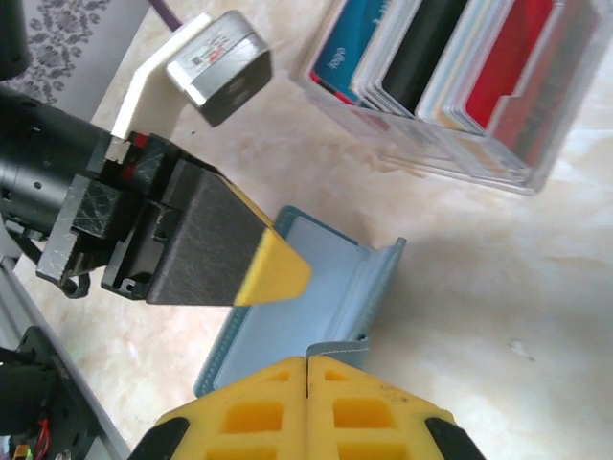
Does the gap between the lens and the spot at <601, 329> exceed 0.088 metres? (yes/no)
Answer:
yes
